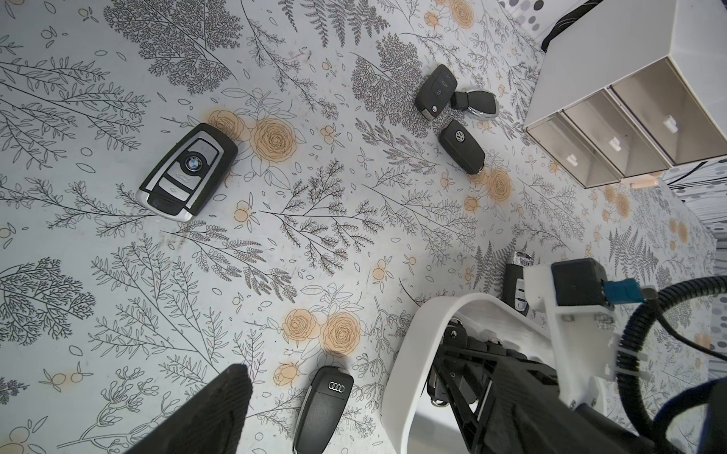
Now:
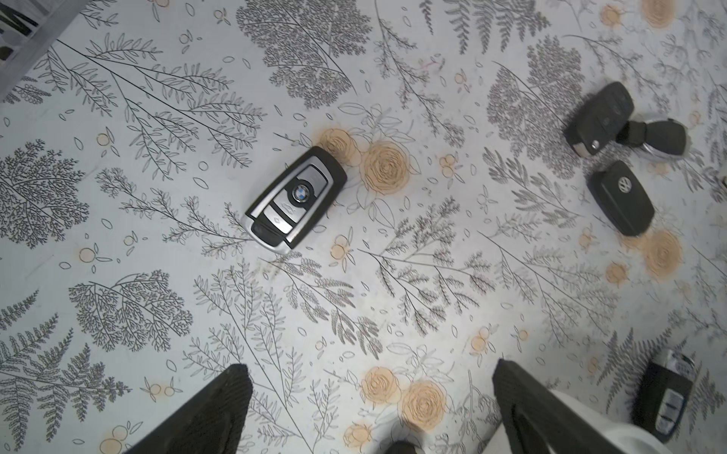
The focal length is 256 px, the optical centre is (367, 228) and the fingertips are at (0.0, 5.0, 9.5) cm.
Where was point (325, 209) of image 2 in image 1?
[221, 177]
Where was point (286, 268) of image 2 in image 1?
[192, 236]
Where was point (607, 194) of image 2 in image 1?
[450, 144]
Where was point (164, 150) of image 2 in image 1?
[37, 139]
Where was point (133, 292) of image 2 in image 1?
[17, 284]
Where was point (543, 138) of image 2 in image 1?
[400, 108]
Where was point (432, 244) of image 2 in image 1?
[326, 198]
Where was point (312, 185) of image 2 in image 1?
[204, 155]
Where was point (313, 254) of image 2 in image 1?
[217, 220]
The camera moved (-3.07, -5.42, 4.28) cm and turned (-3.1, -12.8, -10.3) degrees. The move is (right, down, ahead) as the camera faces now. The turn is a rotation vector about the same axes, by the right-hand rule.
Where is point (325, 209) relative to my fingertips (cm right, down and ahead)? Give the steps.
Same point in image 1: (221, 177)
Lens distortion: small
With the camera's turn undone = (221, 177) rotated by (3.1, 12.8, 10.3) degrees = (299, 149)
Shift in y = 149 - 209 = -60 px
Pixels from centre = 149 - 228 = -79 px
Depth = (focal length * move down - pixels from centre * move ahead) / shift = (256 * (-5.42) - (-79) * 4.28) / (-60) = (-1387.52 - (-338.12)) / (-60) = -1049.4 / (-60) = 17.5 cm
Right of the camera = (x - centre x) * depth / focal length = (325 - 367) * 17.5 / 256 = -2.9 cm
Down from the camera = (y - centre y) * depth / focal length = (209 - 228) * 17.5 / 256 = -1.3 cm
From the fingertips = (right, down, depth) - fingertips = (-2.9, -1.3, 17.5) - (0.0, 5.0, 9.5) = (-2.9, -6.3, 8.0) cm
Is that point where the fingertips would close? no
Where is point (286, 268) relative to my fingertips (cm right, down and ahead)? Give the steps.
Same point in image 1: (192, 236)
Lens distortion: small
With the camera's turn undone = (192, 236) rotated by (3.1, 12.8, 10.3) degrees = (268, 199)
Shift in y = 199 - 268 = -69 px
Pixels from centre = 199 - 228 = -29 px
Depth = (focal length * move down - pixels from centre * move ahead) / shift = (256 * (-5.42) - (-29) * 4.28) / (-69) = (-1387.52 - (-124.12)) / (-69) = -1263.4 / (-69) = 18.3 cm
Right of the camera ~ -5.8 cm
Down from the camera ~ 2.7 cm
From the fingertips = (right, down, depth) - fingertips = (-5.8, 2.7, 18.3) - (0.0, 5.0, 9.5) = (-5.8, -2.3, 8.8) cm
Is that point where the fingertips would close? no
